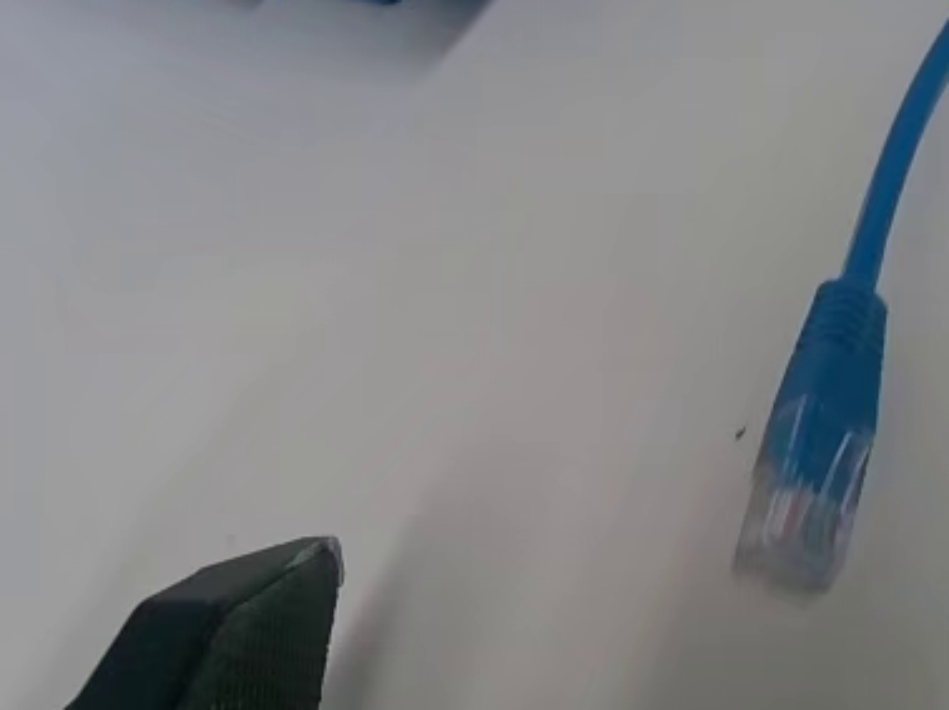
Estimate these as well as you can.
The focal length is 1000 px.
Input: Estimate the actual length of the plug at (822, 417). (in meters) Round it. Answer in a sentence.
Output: It's 0.04 m long.
